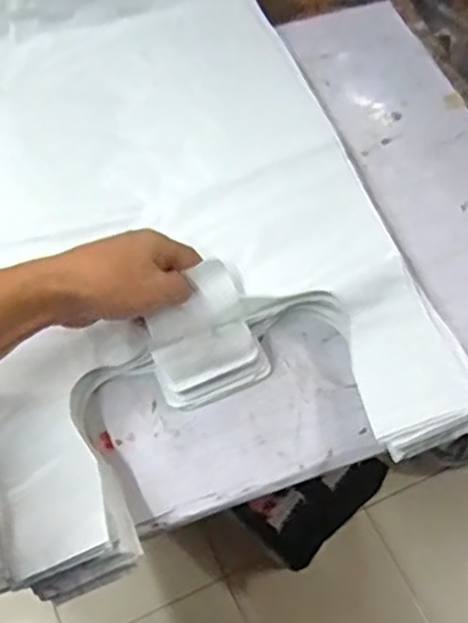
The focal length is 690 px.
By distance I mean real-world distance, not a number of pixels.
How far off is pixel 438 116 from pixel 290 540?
75.3 centimetres

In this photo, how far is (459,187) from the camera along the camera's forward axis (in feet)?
2.16

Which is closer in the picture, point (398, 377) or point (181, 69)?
point (398, 377)

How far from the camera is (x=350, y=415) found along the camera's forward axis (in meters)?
0.54

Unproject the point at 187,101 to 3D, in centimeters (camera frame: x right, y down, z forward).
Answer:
(-4.2, -18.8, 65.0)

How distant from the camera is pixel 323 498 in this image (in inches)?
46.20

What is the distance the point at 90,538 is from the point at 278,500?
30.32 inches

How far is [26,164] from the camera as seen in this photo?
0.63m

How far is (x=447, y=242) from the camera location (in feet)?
2.06

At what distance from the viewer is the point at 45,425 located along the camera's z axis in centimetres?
48.3

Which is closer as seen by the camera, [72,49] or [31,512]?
[31,512]

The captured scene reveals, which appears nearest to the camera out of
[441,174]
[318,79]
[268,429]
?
[268,429]

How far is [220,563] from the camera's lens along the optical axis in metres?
1.22

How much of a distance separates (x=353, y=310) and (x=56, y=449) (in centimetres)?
24.8

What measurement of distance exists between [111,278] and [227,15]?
0.36 metres

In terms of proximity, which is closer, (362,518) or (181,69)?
(181,69)

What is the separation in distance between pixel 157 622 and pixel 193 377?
2.817 feet

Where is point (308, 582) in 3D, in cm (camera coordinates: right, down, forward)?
(13.9, 50.8, 124.3)

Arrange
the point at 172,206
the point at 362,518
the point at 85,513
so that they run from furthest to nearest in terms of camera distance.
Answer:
the point at 362,518
the point at 172,206
the point at 85,513

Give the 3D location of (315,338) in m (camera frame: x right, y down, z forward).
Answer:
(0.068, 0.024, 0.577)

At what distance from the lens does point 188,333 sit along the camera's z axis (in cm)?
52.5

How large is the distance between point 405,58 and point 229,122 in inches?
9.29

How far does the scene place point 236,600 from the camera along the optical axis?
1.22 m
